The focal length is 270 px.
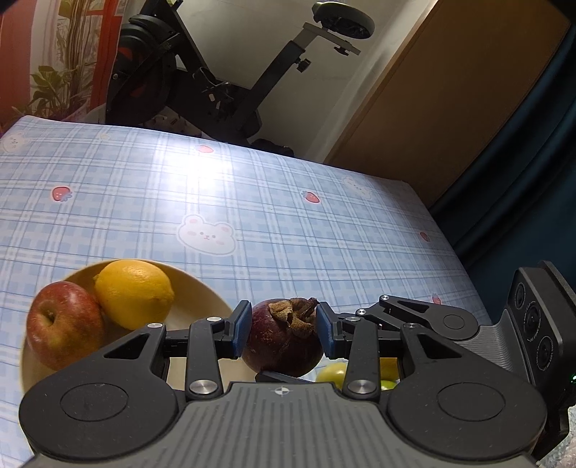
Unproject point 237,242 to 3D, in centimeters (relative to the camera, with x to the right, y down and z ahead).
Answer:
(-5.3, -0.1, 28.3)

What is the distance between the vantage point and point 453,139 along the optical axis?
50.5cm

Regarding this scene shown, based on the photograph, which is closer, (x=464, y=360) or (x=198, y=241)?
(x=464, y=360)

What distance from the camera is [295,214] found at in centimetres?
35.3

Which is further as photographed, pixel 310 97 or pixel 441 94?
pixel 310 97

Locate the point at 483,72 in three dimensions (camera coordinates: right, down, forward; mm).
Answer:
(426, -370, 373)

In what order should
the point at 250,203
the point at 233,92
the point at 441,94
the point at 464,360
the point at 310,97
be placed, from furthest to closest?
1. the point at 310,97
2. the point at 233,92
3. the point at 441,94
4. the point at 250,203
5. the point at 464,360

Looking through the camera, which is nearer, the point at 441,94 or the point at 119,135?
the point at 119,135

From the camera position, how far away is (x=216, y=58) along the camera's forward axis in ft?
2.952

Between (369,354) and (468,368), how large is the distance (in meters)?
0.032

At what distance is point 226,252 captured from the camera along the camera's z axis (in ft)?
0.886

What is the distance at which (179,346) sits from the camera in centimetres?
8.6

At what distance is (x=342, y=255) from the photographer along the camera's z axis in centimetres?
34.1

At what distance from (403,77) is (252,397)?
59.5 cm

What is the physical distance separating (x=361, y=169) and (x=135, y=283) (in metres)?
0.579

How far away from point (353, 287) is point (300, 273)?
0.071m

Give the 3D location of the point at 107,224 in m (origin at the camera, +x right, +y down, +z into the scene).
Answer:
(-0.179, -0.019, 0.223)

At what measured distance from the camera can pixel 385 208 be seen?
0.475 m

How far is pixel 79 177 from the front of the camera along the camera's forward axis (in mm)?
235

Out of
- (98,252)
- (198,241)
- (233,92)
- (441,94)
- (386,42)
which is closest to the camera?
(98,252)

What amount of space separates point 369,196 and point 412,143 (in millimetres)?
210

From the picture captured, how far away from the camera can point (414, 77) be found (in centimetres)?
43.3

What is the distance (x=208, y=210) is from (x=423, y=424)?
0.287 meters
